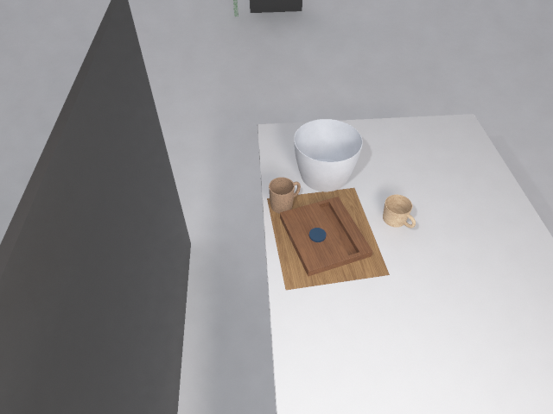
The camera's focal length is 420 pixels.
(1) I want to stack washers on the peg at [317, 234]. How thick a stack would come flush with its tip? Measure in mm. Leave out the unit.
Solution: 7
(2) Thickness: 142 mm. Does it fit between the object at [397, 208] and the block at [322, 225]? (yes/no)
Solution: No
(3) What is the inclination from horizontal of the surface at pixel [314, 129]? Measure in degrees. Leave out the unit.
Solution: 84
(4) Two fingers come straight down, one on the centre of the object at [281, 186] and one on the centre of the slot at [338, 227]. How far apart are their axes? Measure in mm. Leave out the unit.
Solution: 187
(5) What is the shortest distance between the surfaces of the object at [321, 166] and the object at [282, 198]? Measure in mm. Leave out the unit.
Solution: 39
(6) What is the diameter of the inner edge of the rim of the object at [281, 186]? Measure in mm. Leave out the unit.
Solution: 67
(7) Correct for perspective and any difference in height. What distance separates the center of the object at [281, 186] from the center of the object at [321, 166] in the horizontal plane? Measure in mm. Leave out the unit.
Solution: 190
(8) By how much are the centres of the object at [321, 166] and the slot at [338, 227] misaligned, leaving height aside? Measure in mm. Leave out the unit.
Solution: 235
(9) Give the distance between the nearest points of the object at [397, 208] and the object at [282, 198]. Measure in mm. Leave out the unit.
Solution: 245
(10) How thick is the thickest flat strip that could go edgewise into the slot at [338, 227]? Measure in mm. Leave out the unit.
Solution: 33
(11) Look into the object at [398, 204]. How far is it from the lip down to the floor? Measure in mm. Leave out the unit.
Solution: 54
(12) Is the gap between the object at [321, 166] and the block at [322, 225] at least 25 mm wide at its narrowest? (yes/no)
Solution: Yes
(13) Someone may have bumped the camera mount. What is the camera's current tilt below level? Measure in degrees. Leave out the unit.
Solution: 48
